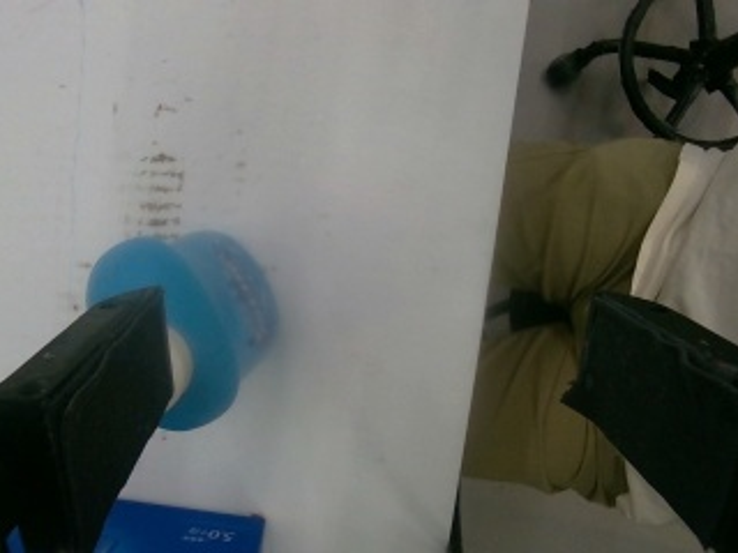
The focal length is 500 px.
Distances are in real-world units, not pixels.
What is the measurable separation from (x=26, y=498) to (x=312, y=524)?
350 mm

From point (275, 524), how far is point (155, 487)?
9.4cm

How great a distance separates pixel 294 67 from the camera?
34.1cm

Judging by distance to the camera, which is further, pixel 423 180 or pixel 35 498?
pixel 423 180

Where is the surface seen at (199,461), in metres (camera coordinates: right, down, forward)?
(-0.126, 0.138, 0.361)

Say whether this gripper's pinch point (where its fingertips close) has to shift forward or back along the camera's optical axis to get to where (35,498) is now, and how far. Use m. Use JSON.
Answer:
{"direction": "back", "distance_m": 0.054}

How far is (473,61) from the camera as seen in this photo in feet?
1.153

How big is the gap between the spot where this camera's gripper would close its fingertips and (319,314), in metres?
0.248

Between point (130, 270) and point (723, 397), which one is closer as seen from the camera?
point (723, 397)

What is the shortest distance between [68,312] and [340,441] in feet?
0.721

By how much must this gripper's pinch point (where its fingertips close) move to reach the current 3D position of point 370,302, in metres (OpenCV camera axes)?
(0.001, 0.011, 0.247)

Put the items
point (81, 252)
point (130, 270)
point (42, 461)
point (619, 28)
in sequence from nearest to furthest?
point (42, 461) < point (130, 270) < point (81, 252) < point (619, 28)

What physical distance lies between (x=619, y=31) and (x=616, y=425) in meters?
1.107

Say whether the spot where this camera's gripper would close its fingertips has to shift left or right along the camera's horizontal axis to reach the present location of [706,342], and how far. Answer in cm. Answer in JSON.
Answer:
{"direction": "right", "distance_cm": 5.2}

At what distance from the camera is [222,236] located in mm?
346

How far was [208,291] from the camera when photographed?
20.4 centimetres

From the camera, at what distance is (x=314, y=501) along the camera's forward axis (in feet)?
1.218

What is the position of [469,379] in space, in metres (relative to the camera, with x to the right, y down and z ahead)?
(0.072, 0.075, 0.373)

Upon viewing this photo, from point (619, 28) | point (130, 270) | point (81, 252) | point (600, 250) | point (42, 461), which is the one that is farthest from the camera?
point (619, 28)

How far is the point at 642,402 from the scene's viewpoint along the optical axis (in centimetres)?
8.7

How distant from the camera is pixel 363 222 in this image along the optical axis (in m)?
0.355

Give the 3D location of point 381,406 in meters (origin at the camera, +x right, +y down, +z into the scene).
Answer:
(0.008, 0.096, 0.369)

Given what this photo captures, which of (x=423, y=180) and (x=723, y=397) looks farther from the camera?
(x=423, y=180)

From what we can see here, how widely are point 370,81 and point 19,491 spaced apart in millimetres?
332

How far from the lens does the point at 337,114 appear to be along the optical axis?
13.65 inches

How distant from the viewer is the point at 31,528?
0.201ft

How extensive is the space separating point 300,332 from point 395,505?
0.149 m
